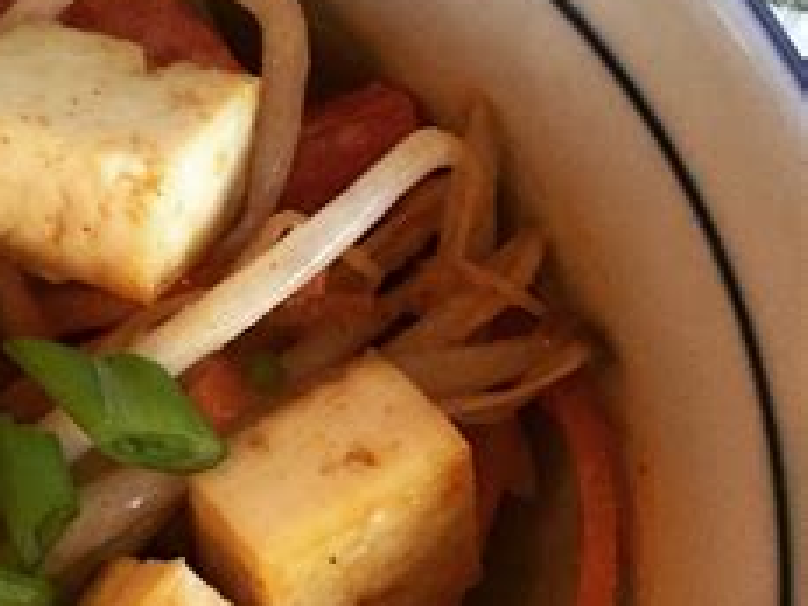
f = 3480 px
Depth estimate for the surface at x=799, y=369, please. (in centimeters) 24.5 centimetres.
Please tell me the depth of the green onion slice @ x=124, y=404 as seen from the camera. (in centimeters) 25.6 centimetres.
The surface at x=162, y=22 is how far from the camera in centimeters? 27.2 centimetres.
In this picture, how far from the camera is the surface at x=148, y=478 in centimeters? 26.5 centimetres.
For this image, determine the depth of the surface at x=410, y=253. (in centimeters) 27.5 centimetres.
